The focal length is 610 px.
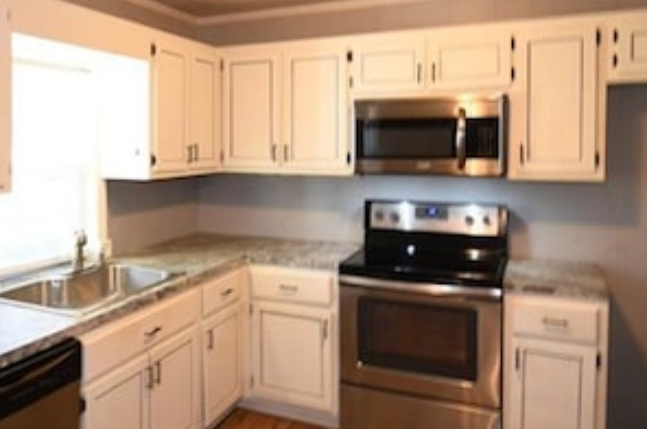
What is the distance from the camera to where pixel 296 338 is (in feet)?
11.6

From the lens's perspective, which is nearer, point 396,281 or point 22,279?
point 22,279

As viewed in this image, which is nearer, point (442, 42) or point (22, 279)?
point (22, 279)

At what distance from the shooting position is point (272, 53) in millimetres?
3663

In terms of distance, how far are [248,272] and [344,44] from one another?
55.7 inches

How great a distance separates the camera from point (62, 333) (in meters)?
2.09

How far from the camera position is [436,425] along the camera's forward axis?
10.9 ft

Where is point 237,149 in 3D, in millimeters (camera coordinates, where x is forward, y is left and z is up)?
(3791, 555, 409)

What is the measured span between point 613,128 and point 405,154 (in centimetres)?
104

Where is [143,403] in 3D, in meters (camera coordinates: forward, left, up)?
(2.62, 0.79, -0.82)

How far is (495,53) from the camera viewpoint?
3.32 m

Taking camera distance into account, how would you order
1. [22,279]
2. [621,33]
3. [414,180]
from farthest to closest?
[414,180], [621,33], [22,279]

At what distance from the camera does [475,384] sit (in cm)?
324

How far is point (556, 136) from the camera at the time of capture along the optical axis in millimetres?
3317

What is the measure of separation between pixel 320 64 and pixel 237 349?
67.2 inches

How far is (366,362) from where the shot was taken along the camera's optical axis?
3.38m

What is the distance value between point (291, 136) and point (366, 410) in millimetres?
1559

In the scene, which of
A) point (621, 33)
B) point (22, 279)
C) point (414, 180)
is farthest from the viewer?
point (414, 180)

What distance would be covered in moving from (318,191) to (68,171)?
1624 millimetres

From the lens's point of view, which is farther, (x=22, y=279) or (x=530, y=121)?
(x=530, y=121)

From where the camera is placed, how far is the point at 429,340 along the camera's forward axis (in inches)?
129

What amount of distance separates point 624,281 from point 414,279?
1.16 metres

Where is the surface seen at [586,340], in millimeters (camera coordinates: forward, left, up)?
(3107, -1129, -544)
